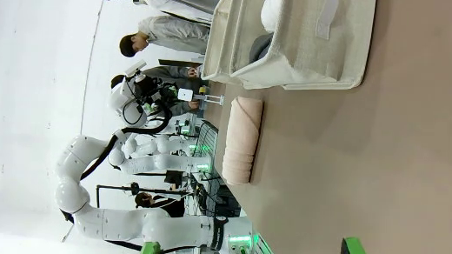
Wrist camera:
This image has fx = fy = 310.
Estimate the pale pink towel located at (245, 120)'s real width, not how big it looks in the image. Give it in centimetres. about 7.3 cm
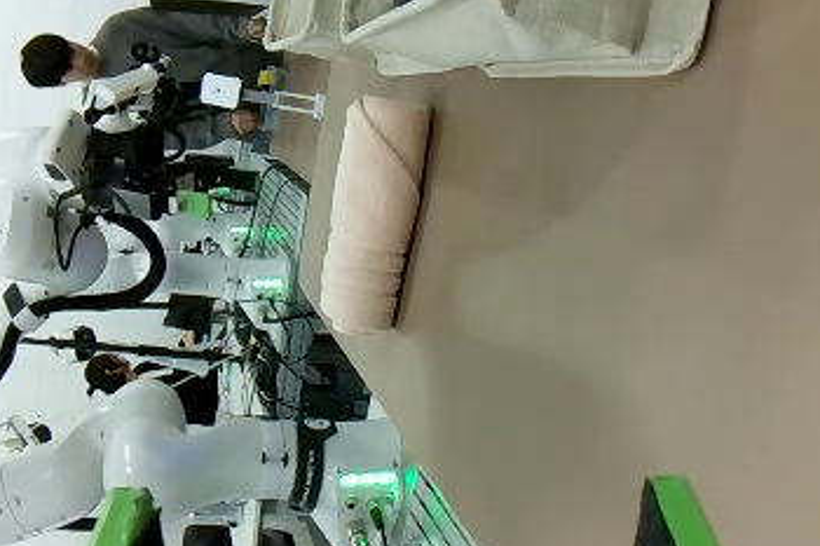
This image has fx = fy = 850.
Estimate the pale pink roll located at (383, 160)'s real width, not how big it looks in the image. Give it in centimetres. about 7.3 cm
